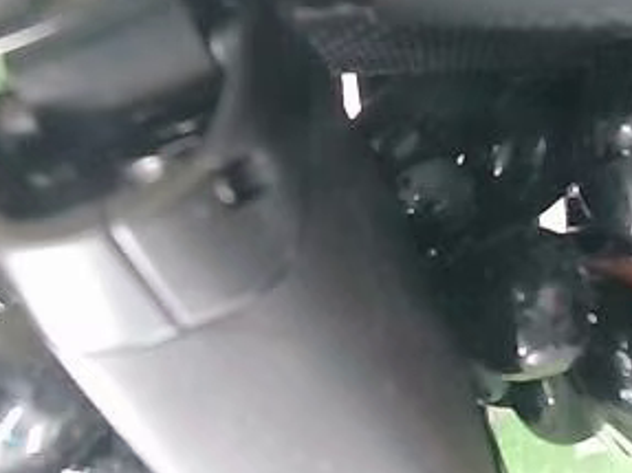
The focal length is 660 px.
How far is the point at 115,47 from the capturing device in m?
0.052

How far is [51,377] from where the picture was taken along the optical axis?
0.078m

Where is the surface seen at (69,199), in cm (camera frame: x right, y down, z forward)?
(-1.9, -0.3, 5.6)

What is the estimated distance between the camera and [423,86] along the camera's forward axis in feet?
0.303

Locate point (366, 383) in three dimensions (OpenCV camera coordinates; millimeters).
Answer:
(5, 14, 63)

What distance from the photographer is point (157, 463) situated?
0.214 feet

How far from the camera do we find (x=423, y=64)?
0.076m

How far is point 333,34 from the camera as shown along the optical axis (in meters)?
0.064

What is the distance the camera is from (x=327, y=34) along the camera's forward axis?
0.211ft

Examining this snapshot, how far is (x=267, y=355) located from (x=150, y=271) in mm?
12

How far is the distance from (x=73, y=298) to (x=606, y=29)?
0.050 metres

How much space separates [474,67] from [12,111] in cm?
4.9

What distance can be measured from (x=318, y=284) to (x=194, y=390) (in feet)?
0.047

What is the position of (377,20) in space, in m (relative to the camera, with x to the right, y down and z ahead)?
(0.006, -0.019, 0.058)

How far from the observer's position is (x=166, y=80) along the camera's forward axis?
2.07 inches

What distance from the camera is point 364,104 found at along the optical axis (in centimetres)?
9.6
